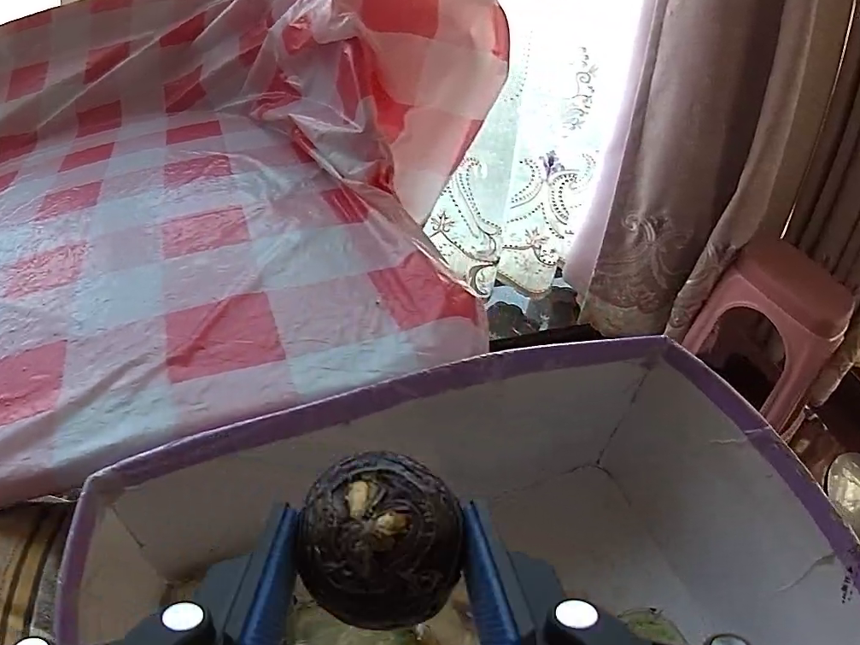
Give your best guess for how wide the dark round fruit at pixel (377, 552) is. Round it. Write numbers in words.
Four centimetres.
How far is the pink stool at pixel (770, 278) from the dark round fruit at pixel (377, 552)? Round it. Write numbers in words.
One hundred three centimetres.
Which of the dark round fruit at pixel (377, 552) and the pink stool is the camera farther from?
The pink stool.
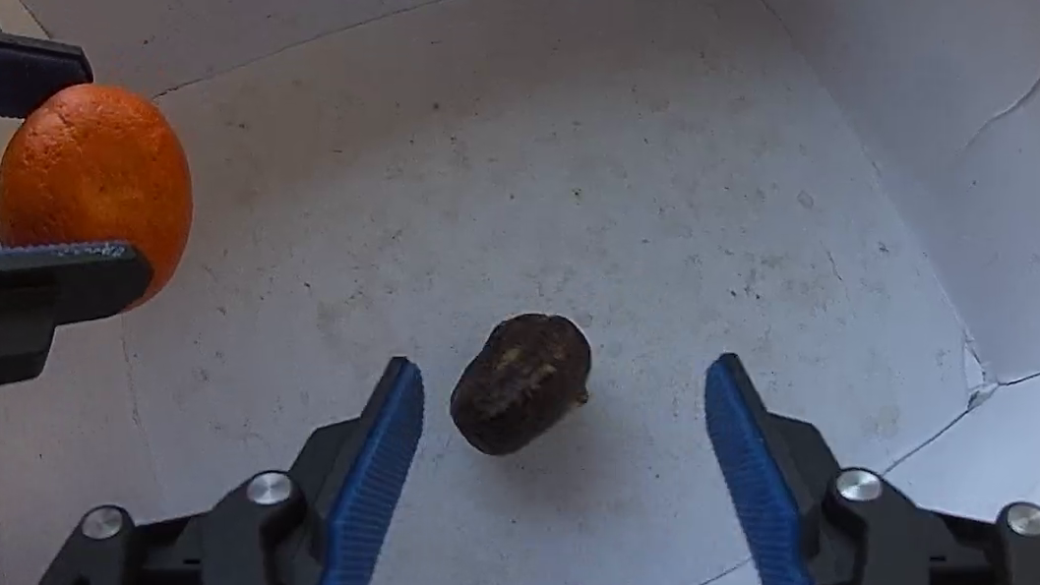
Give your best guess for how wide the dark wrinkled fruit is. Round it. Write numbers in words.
Three centimetres.
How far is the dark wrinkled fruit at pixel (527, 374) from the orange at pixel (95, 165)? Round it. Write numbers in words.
Ten centimetres.
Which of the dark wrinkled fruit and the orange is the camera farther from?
The dark wrinkled fruit.
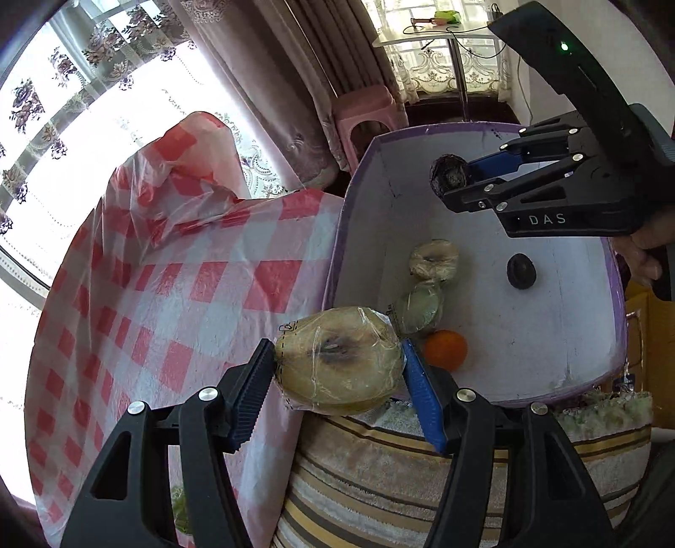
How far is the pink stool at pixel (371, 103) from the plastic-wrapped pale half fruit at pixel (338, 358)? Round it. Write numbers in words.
One hundred ten centimetres.
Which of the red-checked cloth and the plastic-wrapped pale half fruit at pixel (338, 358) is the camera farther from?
The red-checked cloth.
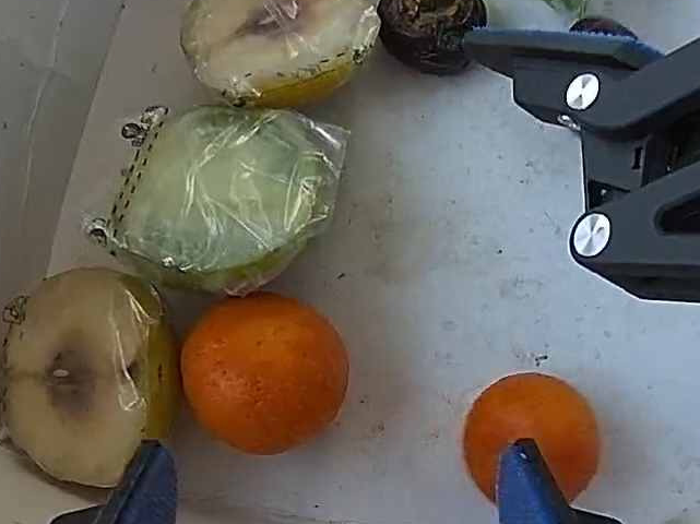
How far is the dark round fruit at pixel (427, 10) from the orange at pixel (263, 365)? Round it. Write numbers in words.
Twelve centimetres.
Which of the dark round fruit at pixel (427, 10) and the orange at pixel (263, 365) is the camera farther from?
The dark round fruit.
